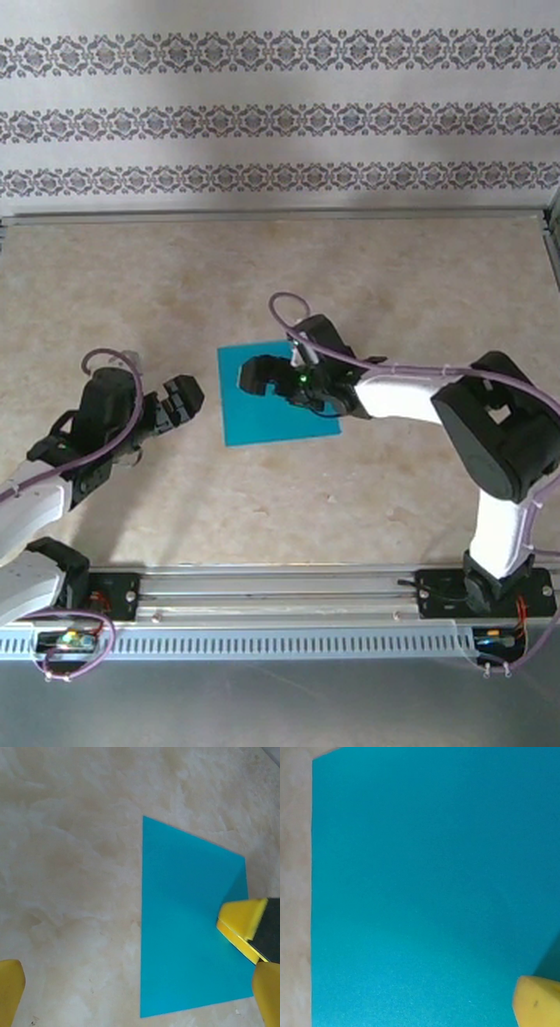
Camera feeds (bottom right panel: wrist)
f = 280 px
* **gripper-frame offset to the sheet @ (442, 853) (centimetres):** right: 2.3, up: 3.4, forward: 3.8
